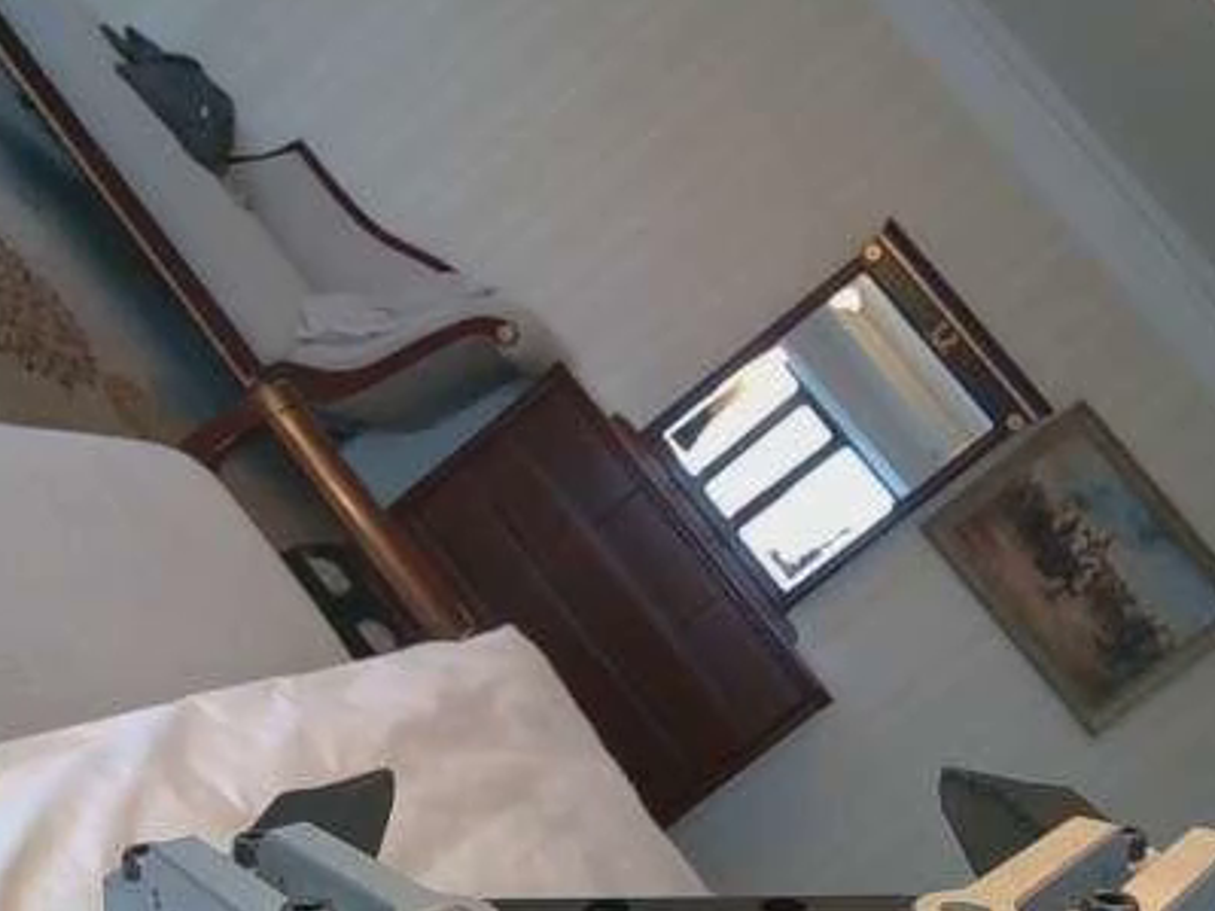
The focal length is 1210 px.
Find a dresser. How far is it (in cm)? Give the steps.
Position in the image: (555, 525)
Opposite edges: (482, 432), (742, 763)
Apparent size = √((742 − 482)² + (763 − 432)²) = 421 px
Real size ≈ 112.8 cm
Distance = focal length × real size / apparent size = 1210 × 112.8 / 421 = 324.2 cm
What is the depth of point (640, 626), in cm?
323.6
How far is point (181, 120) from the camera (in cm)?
349.4
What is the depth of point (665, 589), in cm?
322.8
